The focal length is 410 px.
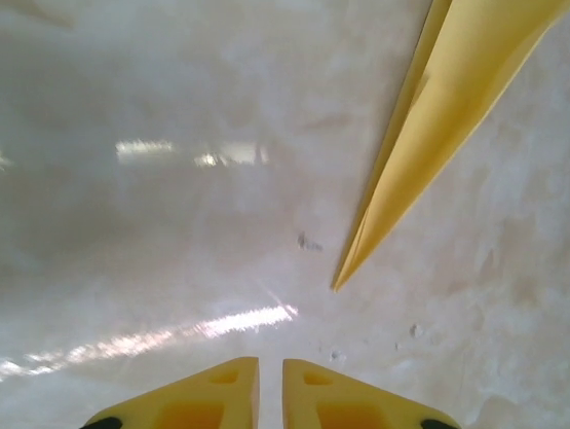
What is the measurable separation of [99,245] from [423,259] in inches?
5.57

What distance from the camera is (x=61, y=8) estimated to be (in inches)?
4.25

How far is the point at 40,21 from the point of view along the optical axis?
106 millimetres

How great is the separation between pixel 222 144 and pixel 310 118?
1.40 inches

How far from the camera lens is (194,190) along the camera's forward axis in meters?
0.134

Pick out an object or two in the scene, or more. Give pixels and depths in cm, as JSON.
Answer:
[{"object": "plane", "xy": [460, 103], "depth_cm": 18.5}]

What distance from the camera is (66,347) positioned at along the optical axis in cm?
12.3

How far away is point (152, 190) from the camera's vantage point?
128mm

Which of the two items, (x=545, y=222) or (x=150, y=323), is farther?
(x=545, y=222)

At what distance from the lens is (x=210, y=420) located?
0.069 meters

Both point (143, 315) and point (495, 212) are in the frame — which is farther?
point (495, 212)

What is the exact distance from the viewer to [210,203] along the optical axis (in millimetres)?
137

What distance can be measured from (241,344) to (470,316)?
5.20 inches

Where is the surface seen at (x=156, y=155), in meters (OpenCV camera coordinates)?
(-0.040, -0.018, 0.126)

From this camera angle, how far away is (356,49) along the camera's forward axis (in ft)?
0.508

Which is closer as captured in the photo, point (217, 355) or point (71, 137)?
point (71, 137)

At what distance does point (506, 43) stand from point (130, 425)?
0.707ft

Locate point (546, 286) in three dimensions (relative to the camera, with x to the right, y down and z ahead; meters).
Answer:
(0.158, 0.043, 0.246)
